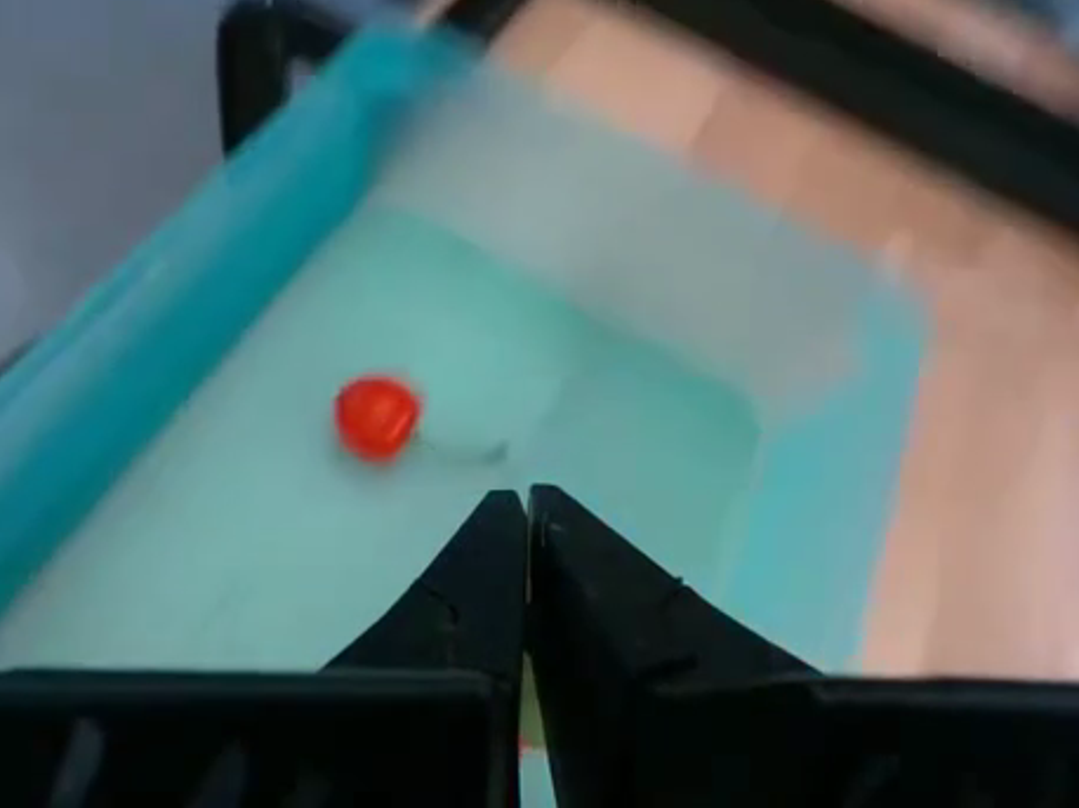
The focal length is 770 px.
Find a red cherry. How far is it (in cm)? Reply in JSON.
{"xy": [378, 408], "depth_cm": 22.0}
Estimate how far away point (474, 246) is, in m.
0.270
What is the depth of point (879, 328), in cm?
29.5
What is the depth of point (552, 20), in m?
0.341
